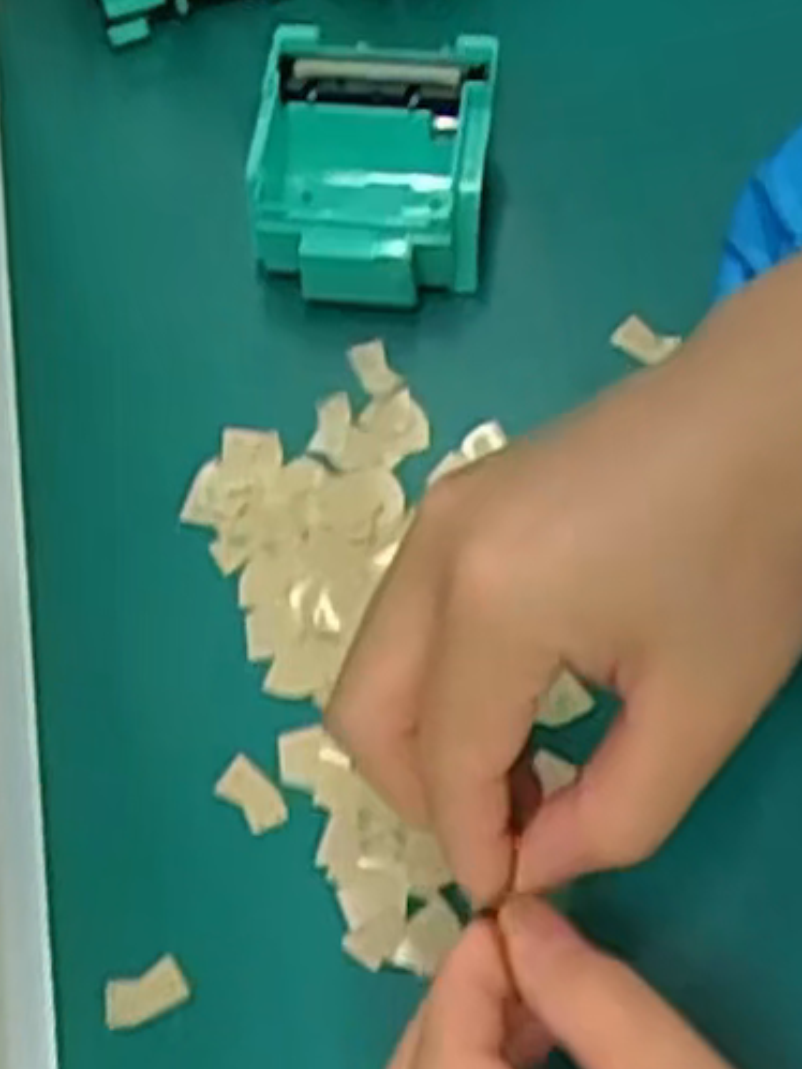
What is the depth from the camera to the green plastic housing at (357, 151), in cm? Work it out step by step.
Edge pixels: (371, 45), (371, 308)
Real size parallel to the image plane ≈ 8.3 cm
Size in the image = 308 - 45 = 263 px
Focal length ≈ 1510 px
Depth = focal length × real size / size in the image = 1510 × 8.3 / 263 = 47.7 cm
